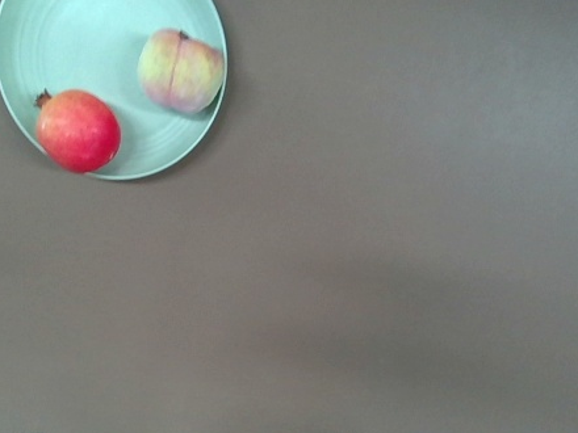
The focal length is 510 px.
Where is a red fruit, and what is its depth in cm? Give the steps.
Position in the image: (78, 130)
Edge pixels: (36, 131), (121, 131)
Size in pixels = 121 - 36 = 85 px
True size ≈ 8.0 cm
Distance = focal length * true size / size in pixels = 510 * 8.0 / 85 = 48.0 cm
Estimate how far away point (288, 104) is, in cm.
52.8
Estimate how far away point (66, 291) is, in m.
0.589
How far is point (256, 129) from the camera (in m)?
0.536
